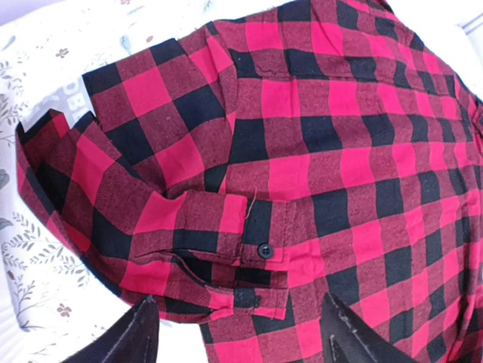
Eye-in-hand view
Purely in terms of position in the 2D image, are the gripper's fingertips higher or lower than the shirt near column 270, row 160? In the 2D image, the gripper's fingertips appear lower than the shirt near column 270, row 160.
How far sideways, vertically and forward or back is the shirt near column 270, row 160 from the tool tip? Relative to the jaws and in their own frame, the shirt is 0.026 m right, 0.005 m up and 0.145 m forward.
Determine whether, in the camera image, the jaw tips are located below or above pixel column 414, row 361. In the camera image, the jaw tips are above pixel column 414, row 361.
